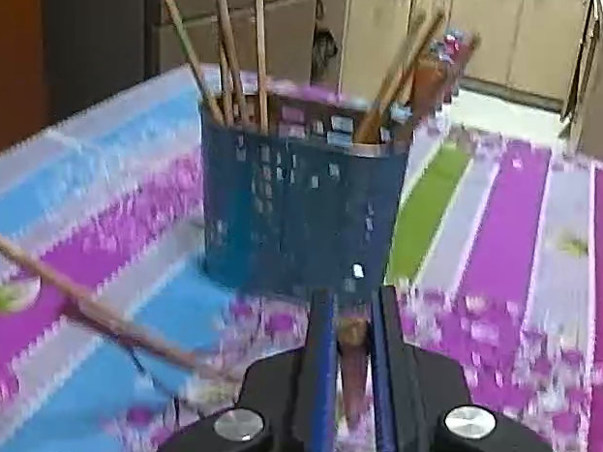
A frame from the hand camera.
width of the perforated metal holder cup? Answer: About 143mm
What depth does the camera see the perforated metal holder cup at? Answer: About 409mm
